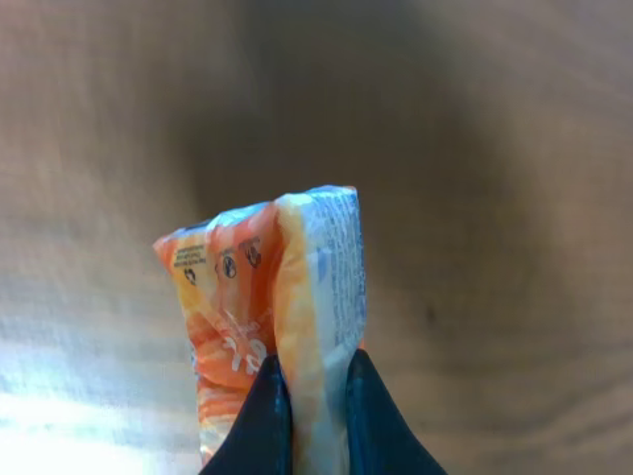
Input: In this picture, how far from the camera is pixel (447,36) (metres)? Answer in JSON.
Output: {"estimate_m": 0.204}
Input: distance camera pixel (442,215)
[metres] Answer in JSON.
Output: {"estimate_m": 0.207}
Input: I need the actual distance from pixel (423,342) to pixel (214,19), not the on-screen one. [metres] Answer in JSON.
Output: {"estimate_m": 0.168}
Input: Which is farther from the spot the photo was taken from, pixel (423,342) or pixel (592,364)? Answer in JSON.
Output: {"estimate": "pixel (592,364)"}
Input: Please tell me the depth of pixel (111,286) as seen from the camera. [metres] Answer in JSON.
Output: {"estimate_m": 0.153}
